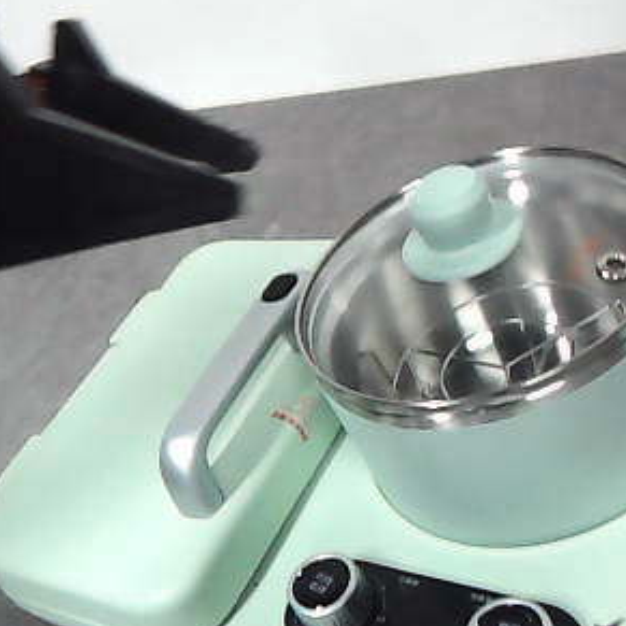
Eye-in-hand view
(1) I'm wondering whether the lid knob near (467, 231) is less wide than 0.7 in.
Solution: Nope.
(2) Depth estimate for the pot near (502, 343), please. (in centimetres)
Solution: ~40.0 cm.
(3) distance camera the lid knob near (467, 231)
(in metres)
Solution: ~0.370 m.
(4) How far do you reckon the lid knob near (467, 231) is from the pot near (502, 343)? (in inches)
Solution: ~2.1 in.
